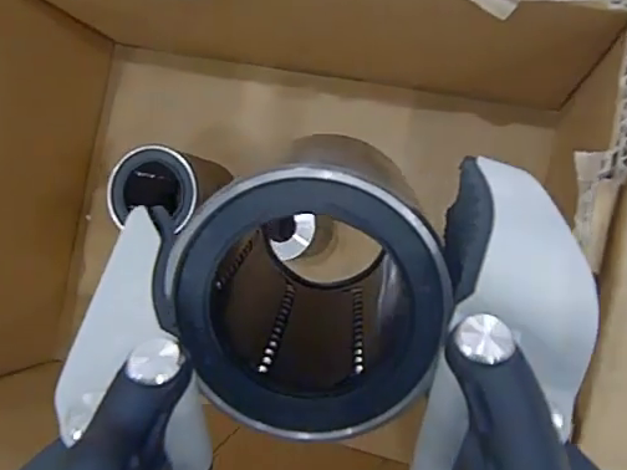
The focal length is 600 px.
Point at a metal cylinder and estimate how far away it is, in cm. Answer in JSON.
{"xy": [310, 328], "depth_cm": 12.6}
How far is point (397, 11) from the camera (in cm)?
23.3
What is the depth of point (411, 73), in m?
0.320
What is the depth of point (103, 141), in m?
0.393
